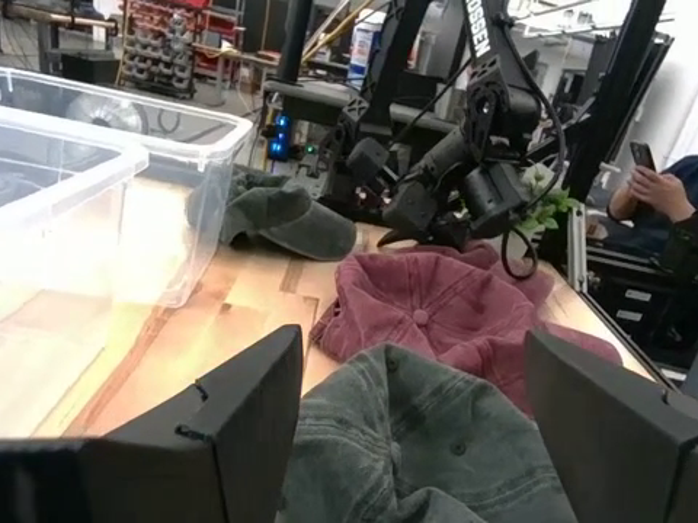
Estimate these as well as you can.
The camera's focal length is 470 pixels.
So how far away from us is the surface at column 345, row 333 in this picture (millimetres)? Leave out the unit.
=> 392
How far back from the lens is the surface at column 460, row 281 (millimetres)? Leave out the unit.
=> 484
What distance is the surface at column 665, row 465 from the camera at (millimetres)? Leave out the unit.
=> 60
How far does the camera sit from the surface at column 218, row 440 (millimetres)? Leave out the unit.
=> 62
